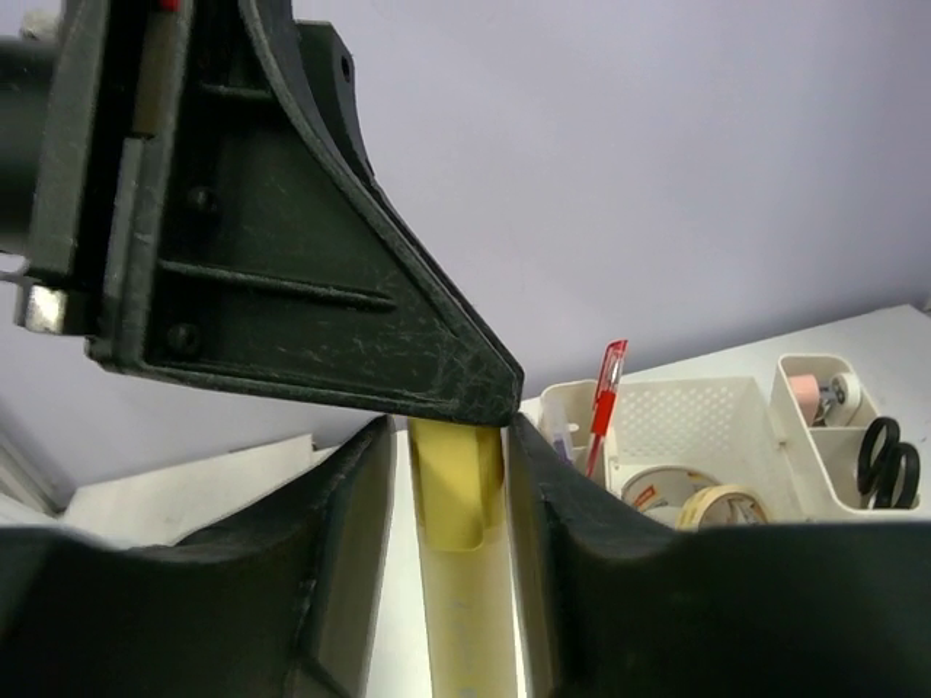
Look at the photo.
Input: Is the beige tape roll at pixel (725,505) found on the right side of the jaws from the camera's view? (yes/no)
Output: Yes.
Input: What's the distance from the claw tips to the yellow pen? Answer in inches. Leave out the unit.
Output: 0.7
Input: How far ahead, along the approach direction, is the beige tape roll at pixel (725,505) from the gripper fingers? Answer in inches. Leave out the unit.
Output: 3.7
